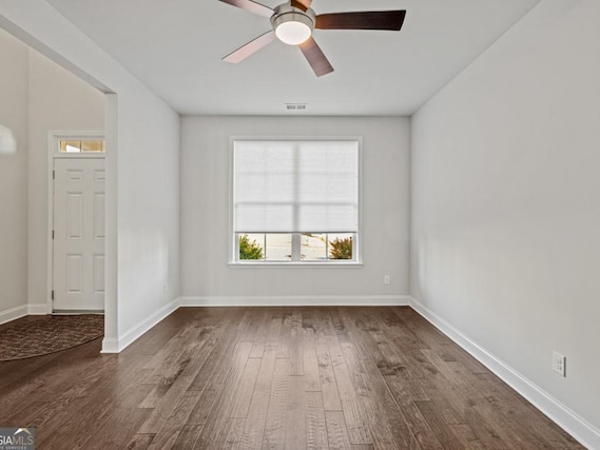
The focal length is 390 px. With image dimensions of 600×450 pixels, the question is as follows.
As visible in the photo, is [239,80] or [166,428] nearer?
[166,428]

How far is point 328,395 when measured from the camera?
274 cm

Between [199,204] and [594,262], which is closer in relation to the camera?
[594,262]

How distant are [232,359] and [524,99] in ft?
10.2

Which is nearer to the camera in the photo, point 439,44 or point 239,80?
point 439,44

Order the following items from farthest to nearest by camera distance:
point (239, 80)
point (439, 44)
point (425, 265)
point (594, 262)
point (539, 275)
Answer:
point (425, 265), point (239, 80), point (439, 44), point (539, 275), point (594, 262)

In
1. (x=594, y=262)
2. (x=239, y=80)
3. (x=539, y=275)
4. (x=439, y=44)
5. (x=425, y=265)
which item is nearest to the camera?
(x=594, y=262)

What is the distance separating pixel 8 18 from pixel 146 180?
2.07m

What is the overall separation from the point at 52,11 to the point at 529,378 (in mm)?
4248

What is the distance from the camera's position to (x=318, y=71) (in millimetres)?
2989

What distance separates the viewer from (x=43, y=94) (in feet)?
16.6

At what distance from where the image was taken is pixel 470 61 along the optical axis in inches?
142

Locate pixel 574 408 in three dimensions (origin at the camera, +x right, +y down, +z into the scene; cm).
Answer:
(162, 108, 227)

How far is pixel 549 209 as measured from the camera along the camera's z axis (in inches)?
98.2

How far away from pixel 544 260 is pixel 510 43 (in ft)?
5.53

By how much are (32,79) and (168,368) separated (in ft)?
14.0

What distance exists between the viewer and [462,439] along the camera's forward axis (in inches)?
85.4

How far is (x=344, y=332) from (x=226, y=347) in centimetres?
128

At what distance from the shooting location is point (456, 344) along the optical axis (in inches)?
152

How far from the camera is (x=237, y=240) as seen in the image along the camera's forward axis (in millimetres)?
5601

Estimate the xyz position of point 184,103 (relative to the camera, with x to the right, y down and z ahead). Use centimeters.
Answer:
(-147, -154, 496)

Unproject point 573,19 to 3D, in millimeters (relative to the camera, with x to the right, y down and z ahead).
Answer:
(1634, -1230, 2308)

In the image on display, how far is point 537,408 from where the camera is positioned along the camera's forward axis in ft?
8.32
